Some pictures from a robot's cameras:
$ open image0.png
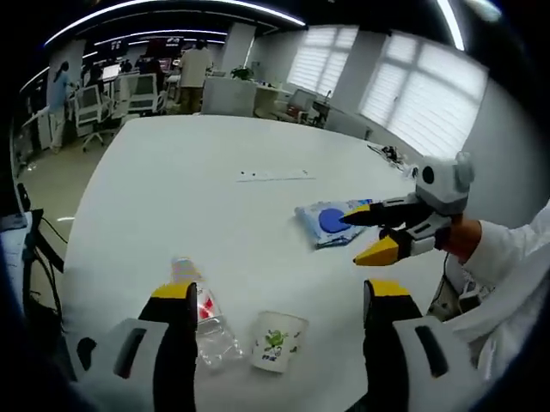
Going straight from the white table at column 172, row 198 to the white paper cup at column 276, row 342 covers 14.0 inches.
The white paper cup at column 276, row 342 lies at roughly 6.7 inches from the camera.
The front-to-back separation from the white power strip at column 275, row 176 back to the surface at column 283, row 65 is 130.5 inches.
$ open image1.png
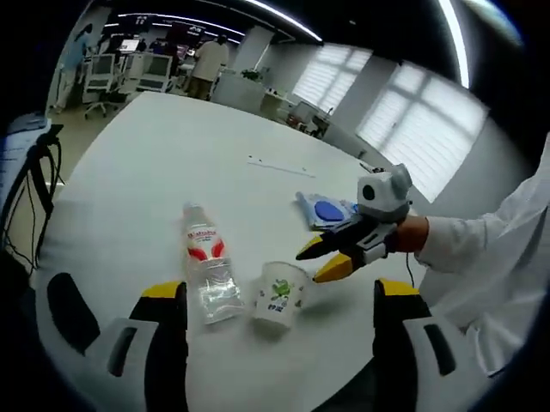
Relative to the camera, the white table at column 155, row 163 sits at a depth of 12.6 inches.
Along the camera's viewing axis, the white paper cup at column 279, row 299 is 7.5 inches out.
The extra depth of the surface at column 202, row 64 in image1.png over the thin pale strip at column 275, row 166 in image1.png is 46.1 inches.
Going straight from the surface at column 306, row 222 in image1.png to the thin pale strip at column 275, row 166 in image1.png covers 9.5 inches.
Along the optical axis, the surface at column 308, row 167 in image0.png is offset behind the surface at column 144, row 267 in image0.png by 17.3 inches.
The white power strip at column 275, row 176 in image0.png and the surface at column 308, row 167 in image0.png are 7.0 inches apart.
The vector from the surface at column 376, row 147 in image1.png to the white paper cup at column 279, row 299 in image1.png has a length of 112.4 inches.
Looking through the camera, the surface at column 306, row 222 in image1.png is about 17.0 inches away.
